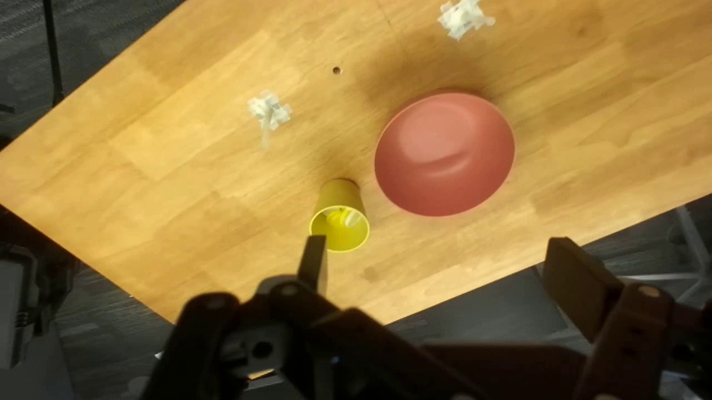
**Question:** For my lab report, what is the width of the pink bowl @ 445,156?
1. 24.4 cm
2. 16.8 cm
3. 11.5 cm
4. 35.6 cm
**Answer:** 2

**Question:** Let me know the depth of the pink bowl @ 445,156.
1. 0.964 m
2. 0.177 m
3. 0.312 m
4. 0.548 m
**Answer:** 4

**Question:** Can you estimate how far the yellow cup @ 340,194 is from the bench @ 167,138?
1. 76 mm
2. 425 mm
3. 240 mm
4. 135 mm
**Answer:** 3

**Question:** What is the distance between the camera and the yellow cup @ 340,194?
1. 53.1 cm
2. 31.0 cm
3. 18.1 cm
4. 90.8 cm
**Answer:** 1

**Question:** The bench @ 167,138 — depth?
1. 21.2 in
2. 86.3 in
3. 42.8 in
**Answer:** 1

